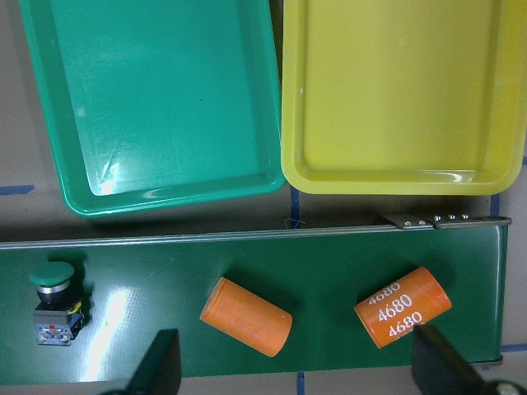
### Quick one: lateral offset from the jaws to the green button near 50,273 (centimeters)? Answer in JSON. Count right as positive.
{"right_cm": -22.5}

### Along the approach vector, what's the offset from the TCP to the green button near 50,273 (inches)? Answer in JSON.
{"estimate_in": 8.4}

